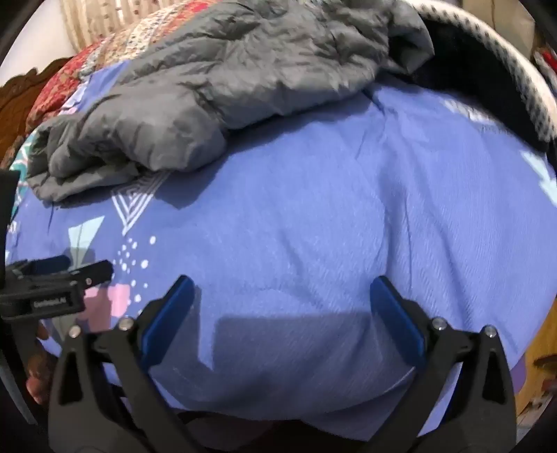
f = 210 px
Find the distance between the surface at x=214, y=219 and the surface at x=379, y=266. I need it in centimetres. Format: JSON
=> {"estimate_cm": 12.4}
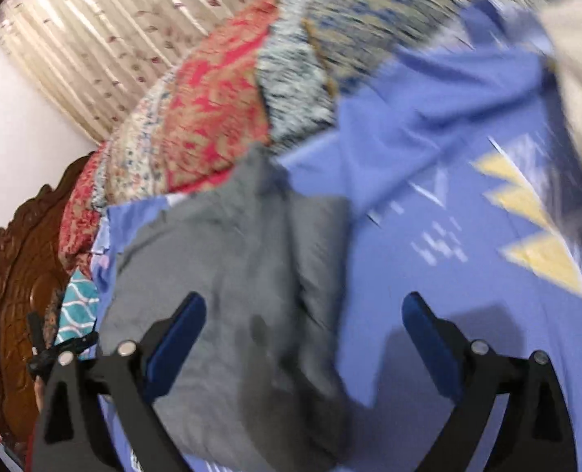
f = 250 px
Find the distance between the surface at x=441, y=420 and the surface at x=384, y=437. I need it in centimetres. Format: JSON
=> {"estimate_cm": 3.7}
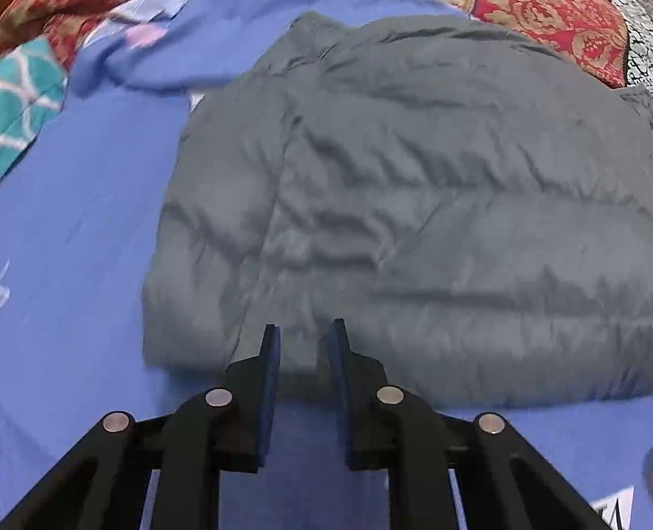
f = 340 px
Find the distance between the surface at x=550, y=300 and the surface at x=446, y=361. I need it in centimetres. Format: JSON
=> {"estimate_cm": 5.1}
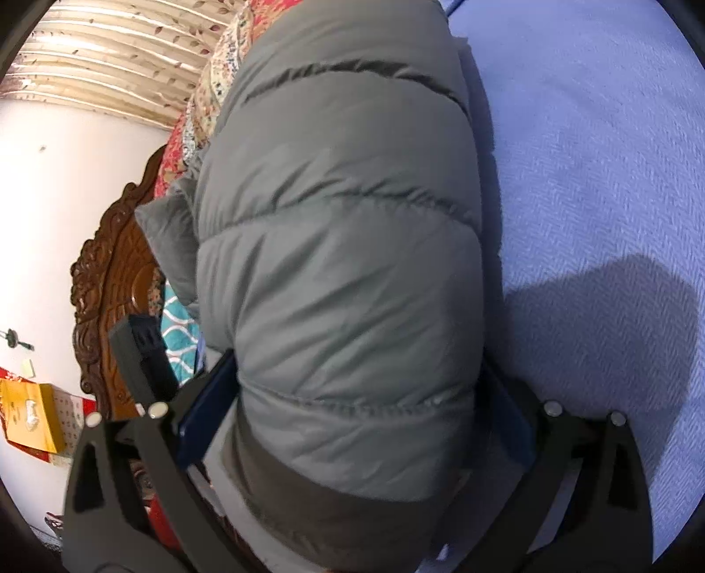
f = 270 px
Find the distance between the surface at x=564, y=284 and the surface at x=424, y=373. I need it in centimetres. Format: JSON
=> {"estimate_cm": 7.2}
